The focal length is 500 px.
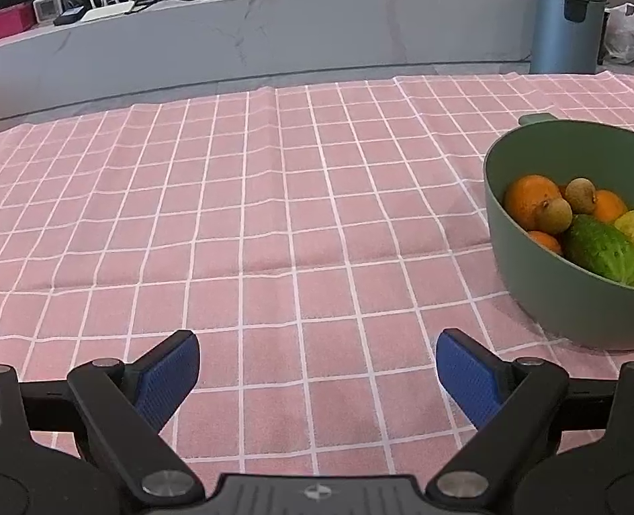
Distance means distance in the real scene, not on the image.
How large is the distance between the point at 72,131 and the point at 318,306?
44.6 cm

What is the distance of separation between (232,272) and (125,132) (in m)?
0.300

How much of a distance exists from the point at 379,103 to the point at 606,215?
1.031 feet

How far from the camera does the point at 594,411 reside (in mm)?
90

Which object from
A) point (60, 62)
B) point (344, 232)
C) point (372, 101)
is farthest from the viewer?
point (60, 62)

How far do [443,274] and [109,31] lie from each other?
5.525 feet

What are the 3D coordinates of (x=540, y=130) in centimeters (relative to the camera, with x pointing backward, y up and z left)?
(-35.2, 9.6, -17.5)

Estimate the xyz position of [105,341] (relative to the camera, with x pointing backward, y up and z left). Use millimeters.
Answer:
(-318, -59, 144)

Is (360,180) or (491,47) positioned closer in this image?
(360,180)

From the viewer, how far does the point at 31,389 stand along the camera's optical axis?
8.9cm

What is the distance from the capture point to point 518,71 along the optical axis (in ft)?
5.566

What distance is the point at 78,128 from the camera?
583 mm

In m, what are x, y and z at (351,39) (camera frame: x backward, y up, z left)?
(-1.682, 0.782, -0.125)

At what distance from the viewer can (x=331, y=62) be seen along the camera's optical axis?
1735 millimetres

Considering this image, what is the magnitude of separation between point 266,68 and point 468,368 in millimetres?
1776

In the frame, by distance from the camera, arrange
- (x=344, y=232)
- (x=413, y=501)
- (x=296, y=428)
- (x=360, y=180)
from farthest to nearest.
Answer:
(x=360, y=180) > (x=344, y=232) > (x=296, y=428) > (x=413, y=501)

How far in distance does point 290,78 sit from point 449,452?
1658mm

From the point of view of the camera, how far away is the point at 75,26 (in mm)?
1526

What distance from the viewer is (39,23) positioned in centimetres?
169.1

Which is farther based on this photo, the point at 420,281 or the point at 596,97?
the point at 596,97

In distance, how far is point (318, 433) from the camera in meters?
0.265

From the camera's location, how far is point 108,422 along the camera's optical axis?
7.7cm

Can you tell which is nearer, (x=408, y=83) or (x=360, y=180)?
(x=360, y=180)
